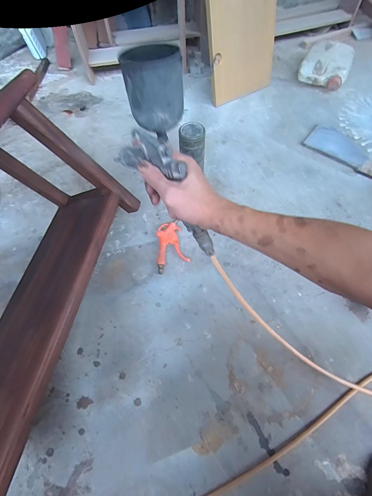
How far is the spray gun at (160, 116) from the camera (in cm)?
36.6
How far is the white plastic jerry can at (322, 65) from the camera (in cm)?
109.2
